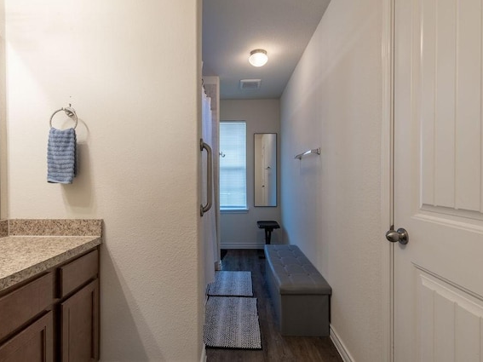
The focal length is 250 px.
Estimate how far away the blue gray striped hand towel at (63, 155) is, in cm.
128.3
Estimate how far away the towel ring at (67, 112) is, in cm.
134.7
